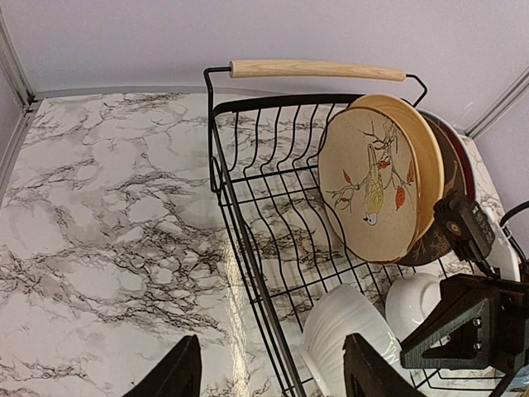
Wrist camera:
**Would the bowl seen at (344,312) have to move leftward in the picture to reach its centre?**
yes

**To get the bowl seen at (344,312) out of the picture by the shortest sideways route, do I slide it right or left?**
right

